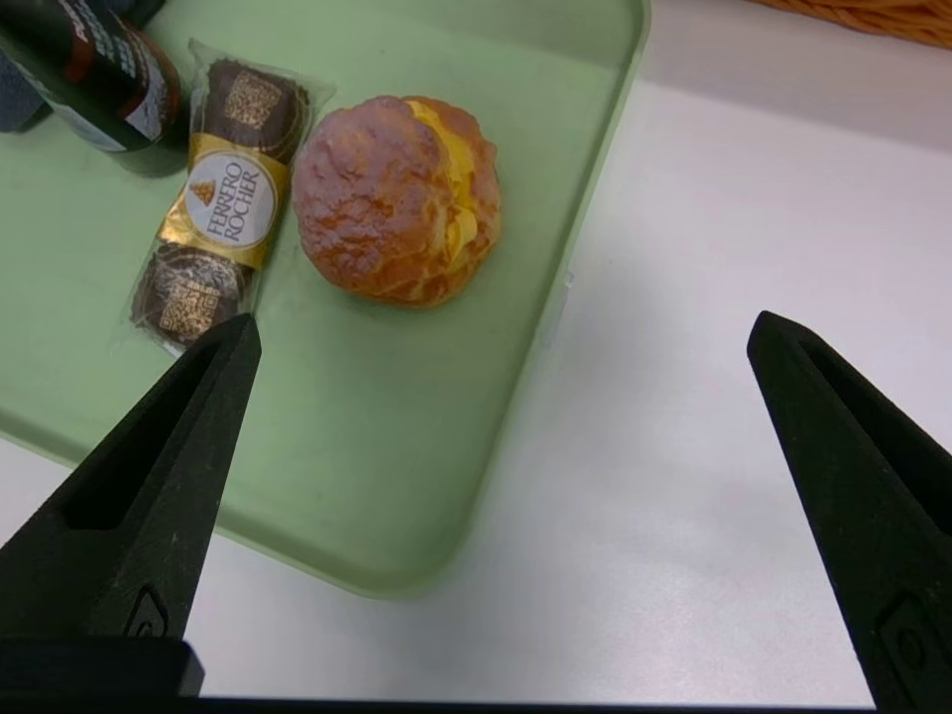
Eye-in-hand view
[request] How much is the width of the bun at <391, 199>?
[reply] The real width of the bun at <391, 199> is roughly 73 millimeters.
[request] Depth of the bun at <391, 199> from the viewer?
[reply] In camera coordinates, the bun at <391, 199> has a depth of 205 millimeters.
